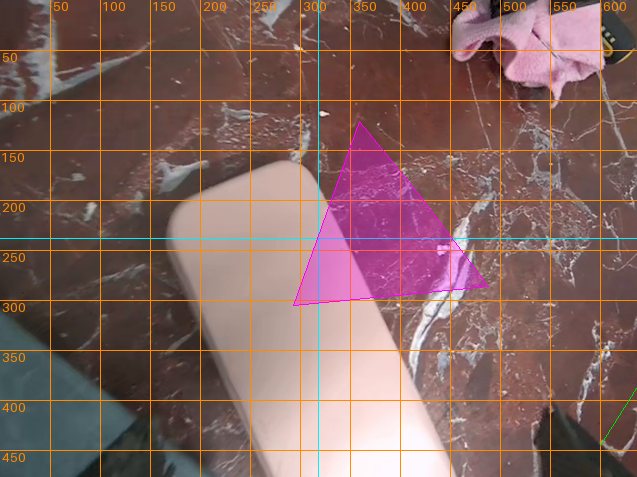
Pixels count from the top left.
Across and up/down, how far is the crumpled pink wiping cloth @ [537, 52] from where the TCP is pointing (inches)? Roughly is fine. Move 5 inches right and 1 inch up.
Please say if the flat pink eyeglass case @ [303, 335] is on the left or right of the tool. Left.
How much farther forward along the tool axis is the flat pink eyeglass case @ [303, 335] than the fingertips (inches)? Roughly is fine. Still 3 inches.
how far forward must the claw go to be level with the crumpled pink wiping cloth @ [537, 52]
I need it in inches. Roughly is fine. 9 inches.
